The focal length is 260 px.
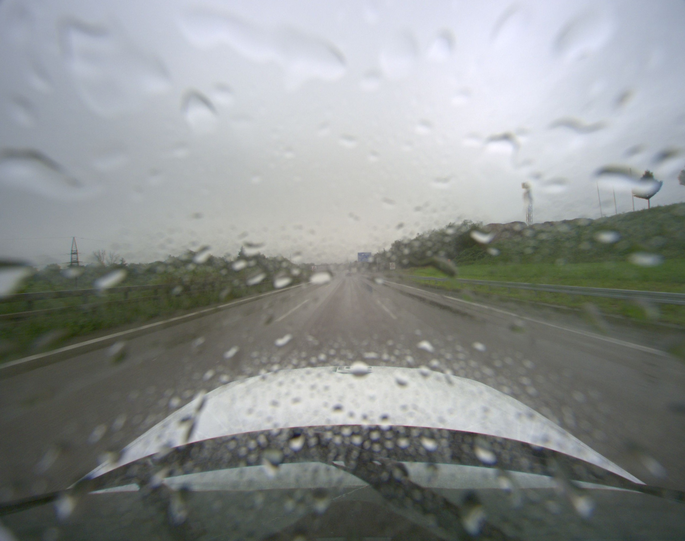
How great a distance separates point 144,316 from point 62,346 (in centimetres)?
286

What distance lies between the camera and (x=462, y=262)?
55777mm

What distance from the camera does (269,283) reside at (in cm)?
2304

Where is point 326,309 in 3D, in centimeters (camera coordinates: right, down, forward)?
(-83, 160, 1018)

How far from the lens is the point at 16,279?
7.71 m

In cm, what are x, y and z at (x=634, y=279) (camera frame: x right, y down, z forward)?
(1387, 50, 1238)

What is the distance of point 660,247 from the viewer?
23624 millimetres

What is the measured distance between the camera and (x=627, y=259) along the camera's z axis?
24549mm

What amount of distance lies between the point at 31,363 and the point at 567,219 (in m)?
63.5

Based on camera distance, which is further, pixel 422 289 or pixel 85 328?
pixel 422 289

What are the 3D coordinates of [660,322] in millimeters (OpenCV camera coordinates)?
(8493, 1430, 6953)

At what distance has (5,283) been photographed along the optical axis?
24.7ft

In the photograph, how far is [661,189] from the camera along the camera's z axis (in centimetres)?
3539

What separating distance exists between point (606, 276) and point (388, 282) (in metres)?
46.3

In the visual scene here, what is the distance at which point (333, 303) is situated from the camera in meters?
12.0

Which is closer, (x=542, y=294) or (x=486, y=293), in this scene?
(x=542, y=294)

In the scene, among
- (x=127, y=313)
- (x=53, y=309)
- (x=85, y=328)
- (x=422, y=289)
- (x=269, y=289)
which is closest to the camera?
(x=53, y=309)

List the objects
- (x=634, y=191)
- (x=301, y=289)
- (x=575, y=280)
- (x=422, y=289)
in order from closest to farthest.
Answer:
(x=575, y=280), (x=422, y=289), (x=634, y=191), (x=301, y=289)

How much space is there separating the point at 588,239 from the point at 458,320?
40.0 metres

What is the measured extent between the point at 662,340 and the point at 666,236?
31.3 metres

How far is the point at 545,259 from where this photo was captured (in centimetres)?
3568

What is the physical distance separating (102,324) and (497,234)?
76.0 metres

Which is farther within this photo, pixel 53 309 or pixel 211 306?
pixel 211 306
